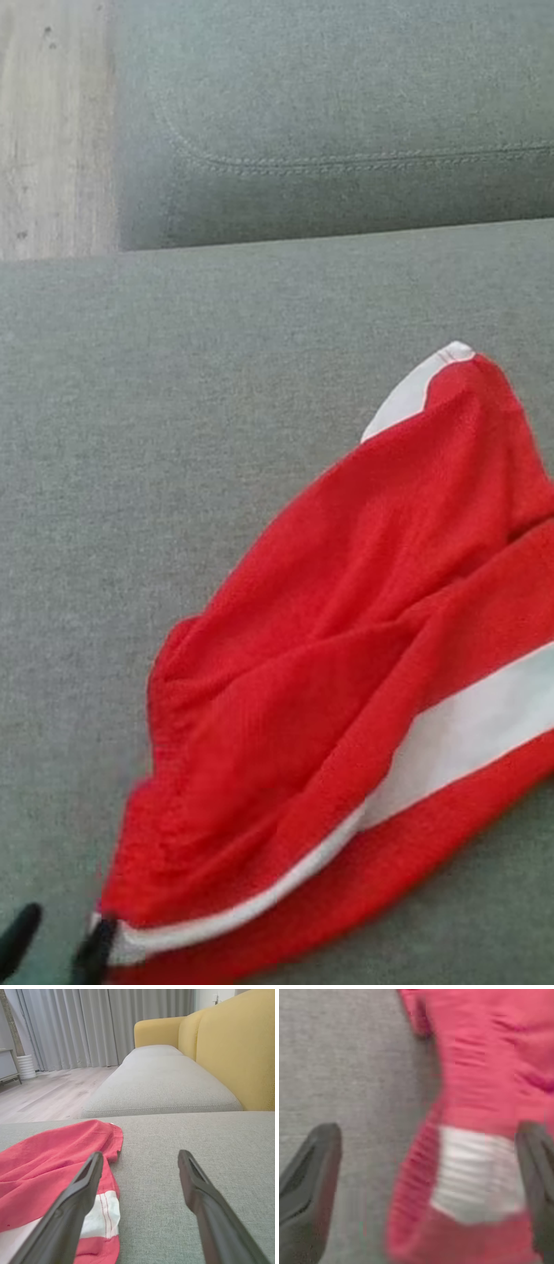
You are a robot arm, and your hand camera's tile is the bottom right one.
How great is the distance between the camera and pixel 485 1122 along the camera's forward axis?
0.398 feet

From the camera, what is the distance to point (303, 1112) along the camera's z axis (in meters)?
0.135

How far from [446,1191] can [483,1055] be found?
0.140 ft

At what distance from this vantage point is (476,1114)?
0.122 metres

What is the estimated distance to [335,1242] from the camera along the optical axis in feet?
0.410

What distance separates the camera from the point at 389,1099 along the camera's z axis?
15.3 cm

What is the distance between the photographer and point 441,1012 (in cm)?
14.2

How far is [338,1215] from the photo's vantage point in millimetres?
128

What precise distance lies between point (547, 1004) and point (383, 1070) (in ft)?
0.201

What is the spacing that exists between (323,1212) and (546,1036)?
9.8 centimetres

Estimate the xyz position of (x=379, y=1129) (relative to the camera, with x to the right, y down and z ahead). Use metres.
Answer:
(-0.012, 0.001, 0.146)

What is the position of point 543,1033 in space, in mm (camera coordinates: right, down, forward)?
(43, -31, 149)

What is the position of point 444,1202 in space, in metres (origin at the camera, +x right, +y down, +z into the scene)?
(0.007, 0.019, 0.116)

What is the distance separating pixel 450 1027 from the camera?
13.8 centimetres

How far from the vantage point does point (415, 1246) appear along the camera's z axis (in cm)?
12.0

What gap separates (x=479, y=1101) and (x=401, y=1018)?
0.063 metres
